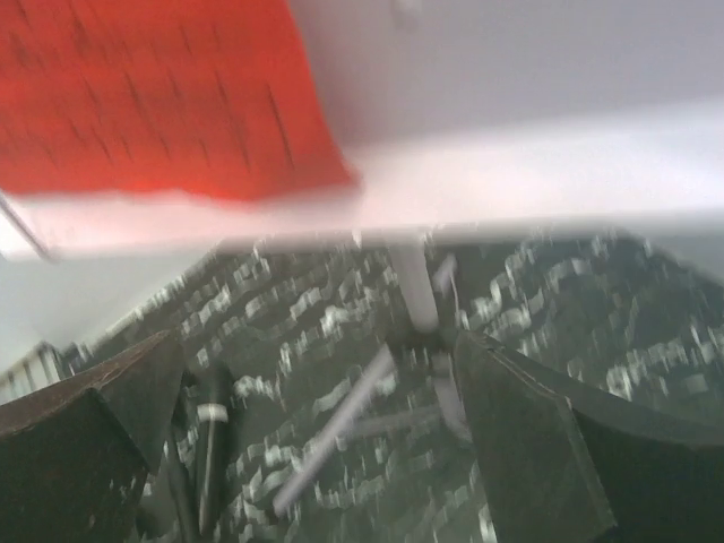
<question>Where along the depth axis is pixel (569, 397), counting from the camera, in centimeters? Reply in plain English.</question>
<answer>The z-distance from the camera to pixel (569, 397) is 9.1 centimetres.</answer>
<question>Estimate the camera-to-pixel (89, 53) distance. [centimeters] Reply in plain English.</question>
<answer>From the viewpoint of this photo, pixel (89, 53) is 14.8 centimetres away.</answer>
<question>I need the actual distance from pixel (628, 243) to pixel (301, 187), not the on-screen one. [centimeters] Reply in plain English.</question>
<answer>The actual distance between pixel (628, 243) and pixel (301, 187) is close to 58.7 centimetres.</answer>
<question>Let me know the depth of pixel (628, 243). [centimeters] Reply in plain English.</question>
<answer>The depth of pixel (628, 243) is 63.6 centimetres.</answer>
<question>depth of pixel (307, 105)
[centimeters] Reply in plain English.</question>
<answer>The camera sees pixel (307, 105) at a depth of 13.8 centimetres.</answer>
